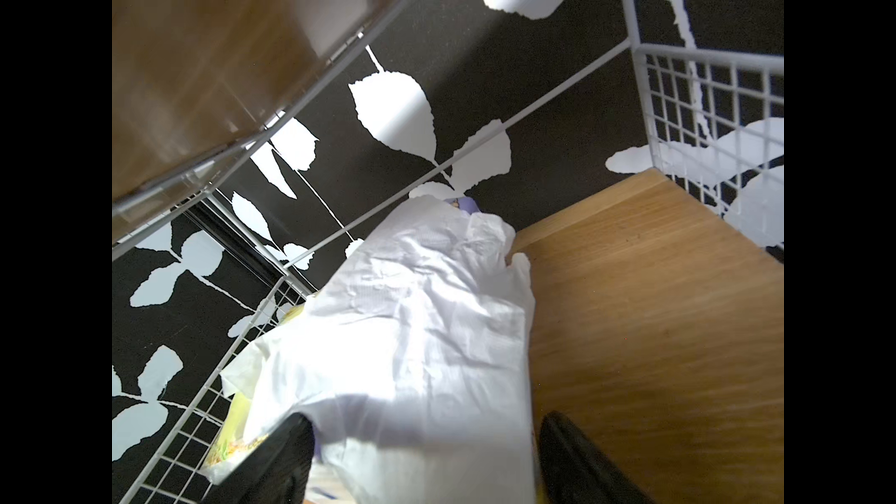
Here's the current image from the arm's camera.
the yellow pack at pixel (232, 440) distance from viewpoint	0.144 metres
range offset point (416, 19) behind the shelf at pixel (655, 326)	0.106 metres
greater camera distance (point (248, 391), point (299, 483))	point (248, 391)
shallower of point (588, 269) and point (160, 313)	point (588, 269)
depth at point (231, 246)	0.555 metres
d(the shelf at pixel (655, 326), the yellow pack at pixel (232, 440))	0.216 metres
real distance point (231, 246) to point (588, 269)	0.665 metres
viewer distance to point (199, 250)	0.519 metres
